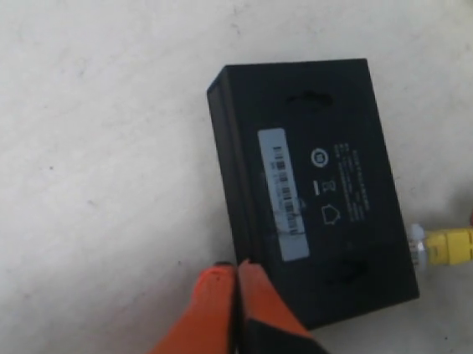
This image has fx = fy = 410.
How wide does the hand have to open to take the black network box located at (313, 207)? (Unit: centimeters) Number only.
5.5
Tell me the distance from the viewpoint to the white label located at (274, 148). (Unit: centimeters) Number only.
12.3
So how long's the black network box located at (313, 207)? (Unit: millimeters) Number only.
80
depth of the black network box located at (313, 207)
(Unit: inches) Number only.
4.9
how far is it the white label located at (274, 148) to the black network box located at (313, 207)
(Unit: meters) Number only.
0.021
